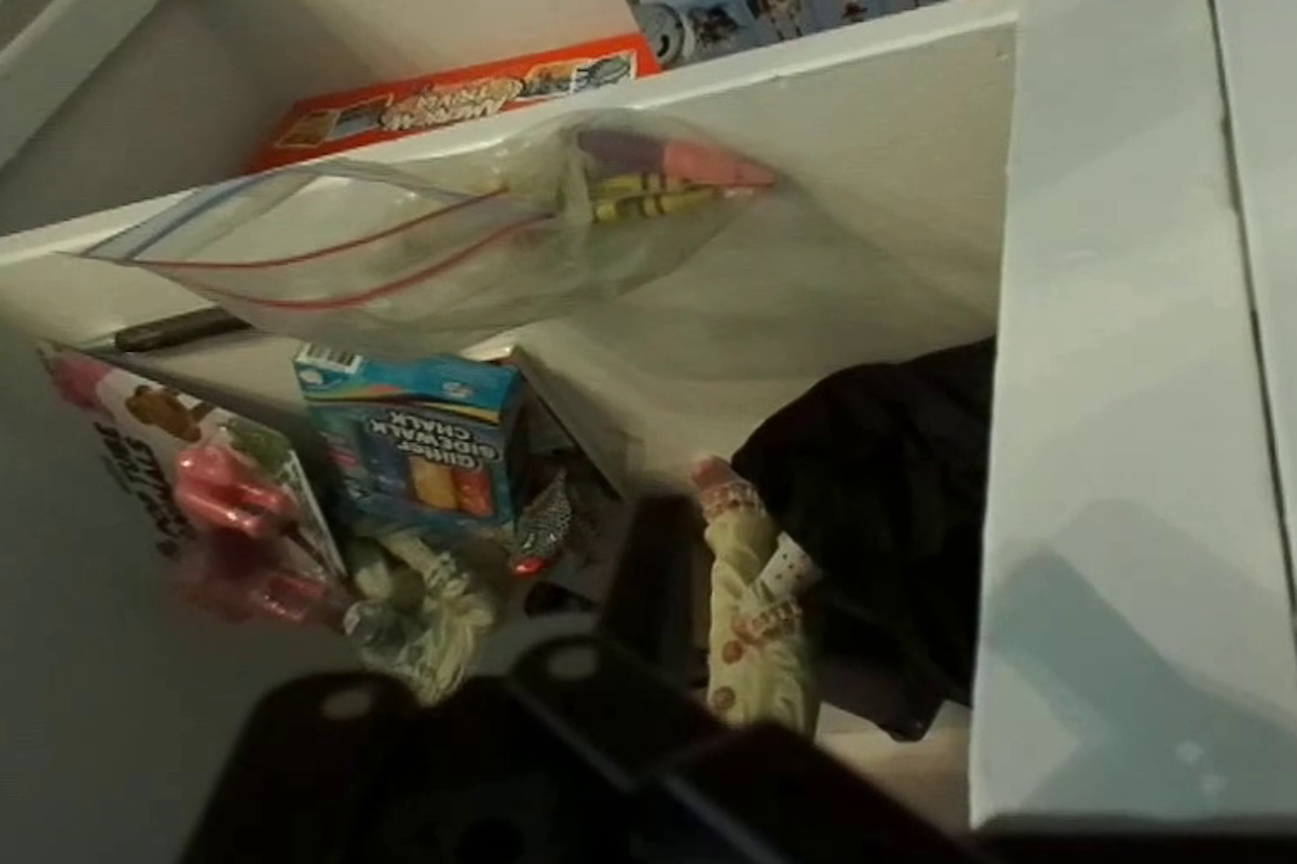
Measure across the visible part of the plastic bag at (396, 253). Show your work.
Actual size: about 18.3 cm
Opposite edges: (191, 288), (771, 191)
Size in the image = sqrt((771 - 191)^2 + (288 - 191)^2) = 588 px
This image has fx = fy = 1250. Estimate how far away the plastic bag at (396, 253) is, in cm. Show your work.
Depth = focal length * actual size / size in the image = 1250 * 18.3 / 588 = 38.9 cm
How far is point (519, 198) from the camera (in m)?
0.347
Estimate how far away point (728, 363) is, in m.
0.500
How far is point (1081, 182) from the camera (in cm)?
26.1
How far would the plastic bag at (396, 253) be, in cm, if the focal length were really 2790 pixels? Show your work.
Depth = focal length * actual size / size in the image = 2790 * 18.3 / 588 = 86.8 cm
